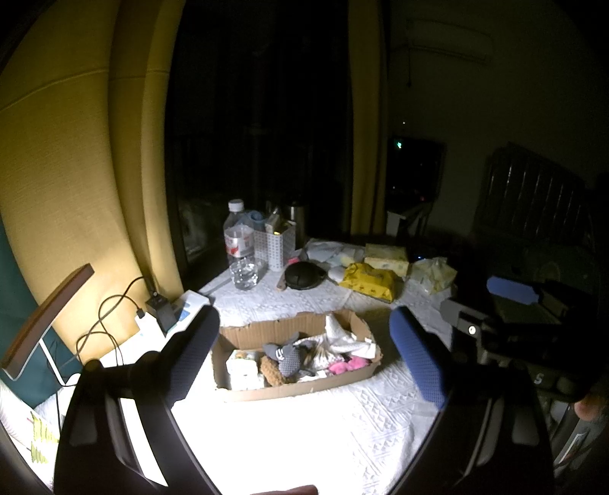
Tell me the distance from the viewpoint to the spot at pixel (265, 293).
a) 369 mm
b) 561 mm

b)

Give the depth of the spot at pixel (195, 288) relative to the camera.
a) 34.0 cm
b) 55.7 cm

b)

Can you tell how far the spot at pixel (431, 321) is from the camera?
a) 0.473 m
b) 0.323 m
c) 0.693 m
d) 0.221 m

a)

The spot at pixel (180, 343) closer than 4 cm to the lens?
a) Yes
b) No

b)

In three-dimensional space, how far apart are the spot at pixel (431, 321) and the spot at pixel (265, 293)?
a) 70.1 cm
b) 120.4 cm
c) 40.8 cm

c)

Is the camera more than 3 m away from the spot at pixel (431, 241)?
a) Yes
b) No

b)

